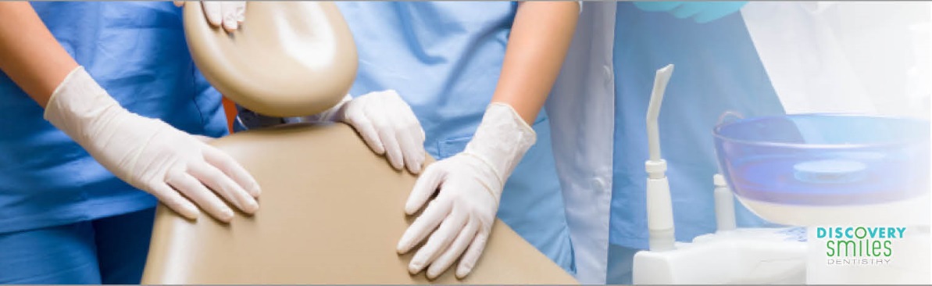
Q: I'm checking: the point at (x=221, y=197) further than 9 feet from the camera?
A: nope
Q: Measure how far the dental spittoon bowl located at (x=829, y=168) and the white latex glove located at (x=151, y=151) are from each other. Roughly is fine. Answer in a sentence.
A: The distance of the dental spittoon bowl located at (x=829, y=168) from the white latex glove located at (x=151, y=151) is about 2 feet.
Q: What's the z-distance of the dental spittoon bowl located at (x=829, y=168) from the camera? Roughly is fine. Answer in a sentence.
A: The range from the camera to the dental spittoon bowl located at (x=829, y=168) is 4 feet.
Q: I need to know: is the point at (x=84, y=194) over 9.7 feet from the camera?
A: nope
Q: Tell me how far into the scene the point at (x=503, y=111) sits, measured from the camera. Roughly is fine. Answer in a sentence.
A: The point at (x=503, y=111) sits 5 feet from the camera.
Q: What's the depth to the white latex glove located at (x=151, y=151)? Roughly is fine. Answer in a sentence.
A: The camera's distance to the white latex glove located at (x=151, y=151) comes out to 4 feet.
Q: From where this photo was taken, how far away is the point at (x=860, y=244)? Roughly is fine. Answer in a sentence.
A: The estimated depth of the point at (x=860, y=244) from the camera is 4 feet.
